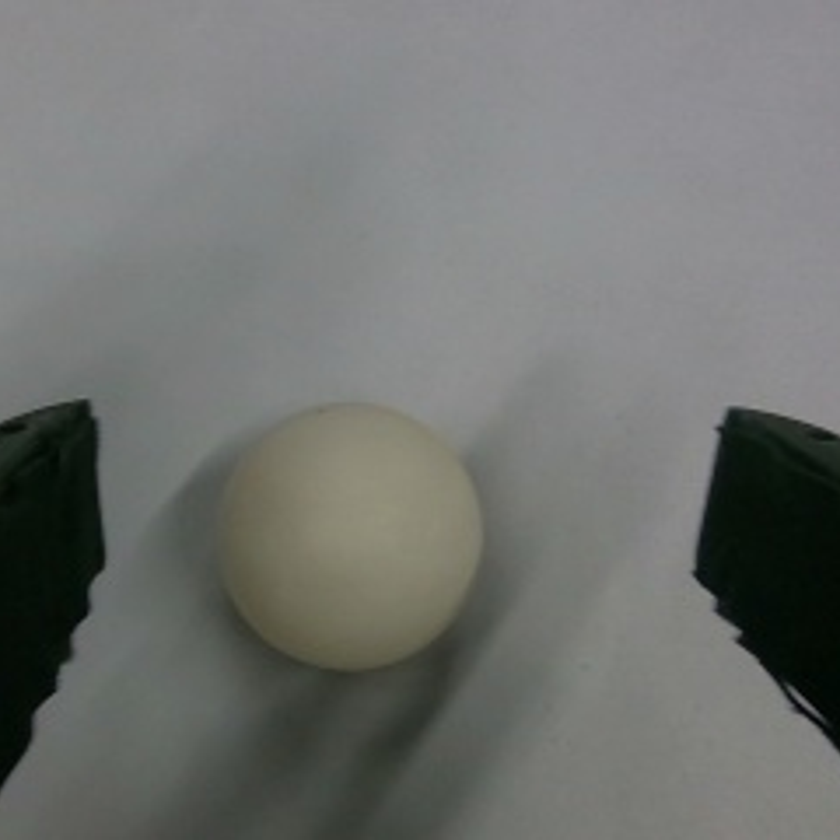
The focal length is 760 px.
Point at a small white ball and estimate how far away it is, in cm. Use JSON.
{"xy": [351, 533], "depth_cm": 10.0}
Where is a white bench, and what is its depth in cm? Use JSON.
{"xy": [327, 194], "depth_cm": 15.5}
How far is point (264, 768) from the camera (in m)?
0.12
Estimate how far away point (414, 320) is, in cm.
14.8
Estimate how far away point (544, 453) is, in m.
0.14
